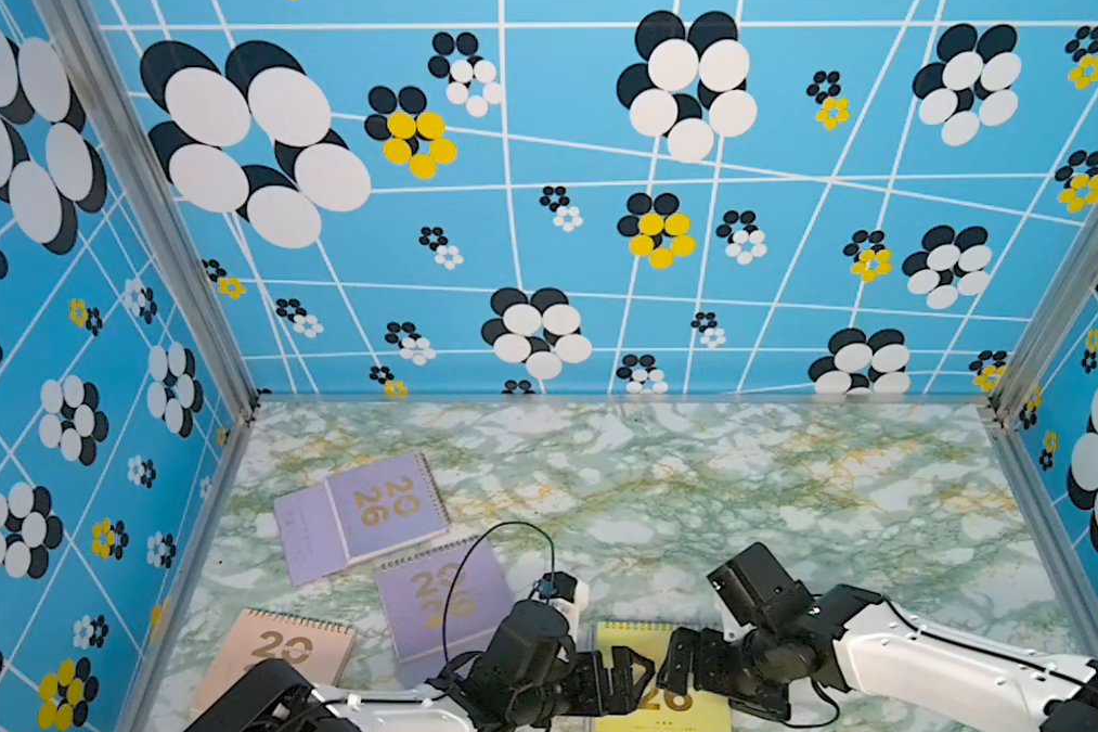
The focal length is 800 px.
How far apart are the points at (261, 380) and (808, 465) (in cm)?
84.2
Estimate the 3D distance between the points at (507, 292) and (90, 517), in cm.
58.7
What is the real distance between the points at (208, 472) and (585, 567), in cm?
58.6
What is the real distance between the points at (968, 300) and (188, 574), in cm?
115.6
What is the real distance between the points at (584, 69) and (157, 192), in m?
0.54
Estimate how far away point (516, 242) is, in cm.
107.1
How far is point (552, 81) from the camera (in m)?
0.91
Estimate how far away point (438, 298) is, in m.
1.13
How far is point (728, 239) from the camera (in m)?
1.06
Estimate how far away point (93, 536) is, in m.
0.91
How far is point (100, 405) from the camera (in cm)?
91.1
